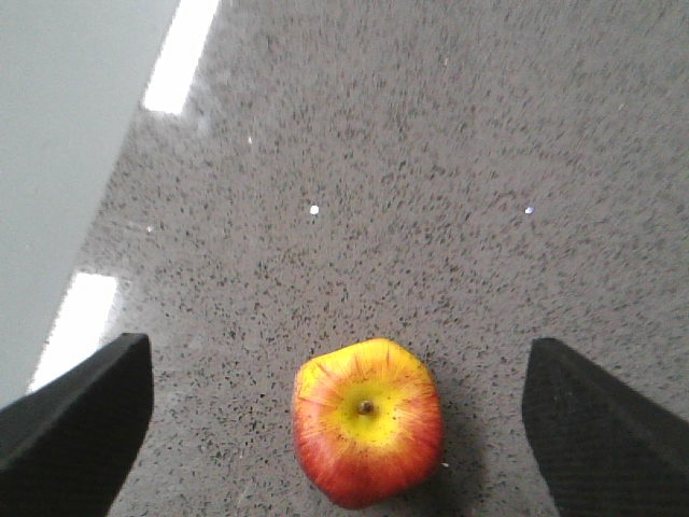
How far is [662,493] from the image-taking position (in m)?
0.070

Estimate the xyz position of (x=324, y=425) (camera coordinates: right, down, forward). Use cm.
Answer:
(-0.7, 7.4, 21.3)

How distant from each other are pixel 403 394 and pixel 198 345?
0.123 metres

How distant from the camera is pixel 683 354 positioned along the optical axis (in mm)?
296

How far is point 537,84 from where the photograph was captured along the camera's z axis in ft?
1.240

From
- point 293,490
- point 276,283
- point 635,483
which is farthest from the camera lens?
point 276,283

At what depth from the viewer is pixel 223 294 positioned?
0.299 m

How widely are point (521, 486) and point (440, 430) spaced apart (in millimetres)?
80

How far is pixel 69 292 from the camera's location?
298 millimetres

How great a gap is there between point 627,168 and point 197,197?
0.277m

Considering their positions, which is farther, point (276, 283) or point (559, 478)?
point (276, 283)

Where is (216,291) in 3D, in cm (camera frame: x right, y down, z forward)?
(-7.1, 2.8, 30.0)

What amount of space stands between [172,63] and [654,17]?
0.365 metres

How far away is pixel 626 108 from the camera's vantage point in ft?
1.221

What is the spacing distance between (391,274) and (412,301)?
0.020 m

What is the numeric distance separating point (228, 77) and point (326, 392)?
0.242 metres

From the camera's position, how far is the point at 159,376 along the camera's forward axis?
27.9 cm

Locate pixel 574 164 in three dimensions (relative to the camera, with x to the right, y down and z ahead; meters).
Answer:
(0.151, -0.051, 0.349)

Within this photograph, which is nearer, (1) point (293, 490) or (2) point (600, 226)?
(1) point (293, 490)

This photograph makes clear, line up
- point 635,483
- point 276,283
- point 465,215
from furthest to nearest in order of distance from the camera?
point 465,215
point 276,283
point 635,483

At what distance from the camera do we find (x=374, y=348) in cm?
23.0

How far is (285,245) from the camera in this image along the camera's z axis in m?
0.314

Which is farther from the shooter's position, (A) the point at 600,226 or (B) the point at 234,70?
(B) the point at 234,70
